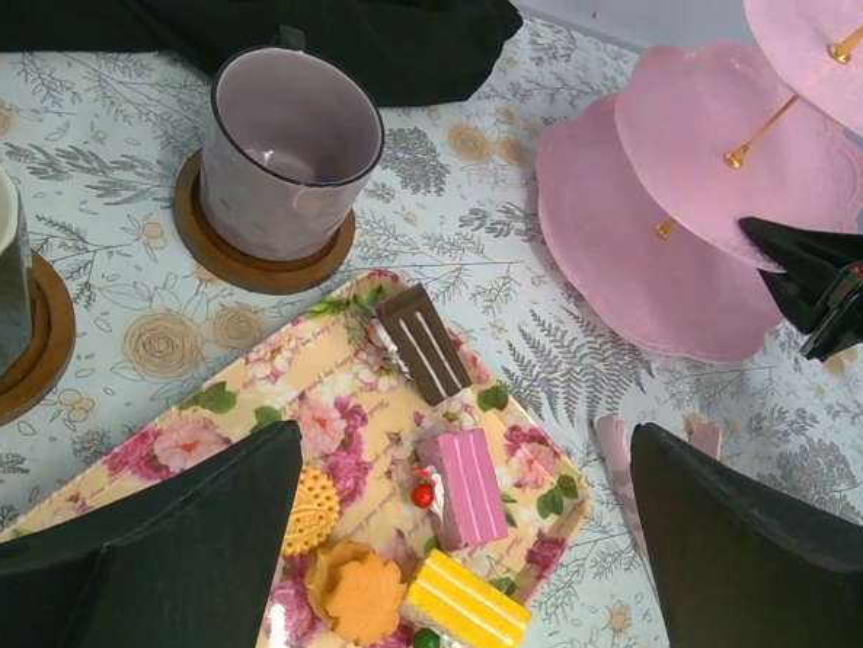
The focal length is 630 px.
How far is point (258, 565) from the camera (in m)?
0.12
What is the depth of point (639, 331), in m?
0.51
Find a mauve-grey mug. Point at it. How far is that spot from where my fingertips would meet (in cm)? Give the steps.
Where the fingertips would meet: at (466, 435), depth: about 14.9 cm
Mauve-grey mug: at (294, 130), depth: about 37.4 cm
Ahead = object depth - fingertip depth = 37.4 - 14.9 = 22.5 cm
Right of the fingertips: about -10.7 cm
Down from the fingertips: about -15.4 cm
Straight-line distance = sqrt(ahead^2 + right^2 + down^2) = sqrt(22.5^2 + (-10.7)^2 + (-15.4)^2) = 29.3 cm
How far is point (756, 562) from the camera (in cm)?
8.4
